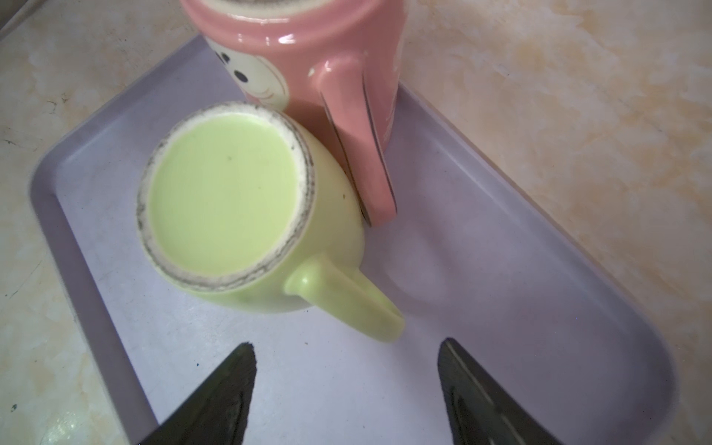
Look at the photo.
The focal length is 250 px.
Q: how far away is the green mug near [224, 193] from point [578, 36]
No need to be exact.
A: 28 centimeters
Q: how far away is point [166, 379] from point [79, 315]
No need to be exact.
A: 7 centimeters
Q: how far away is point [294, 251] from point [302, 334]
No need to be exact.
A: 11 centimeters
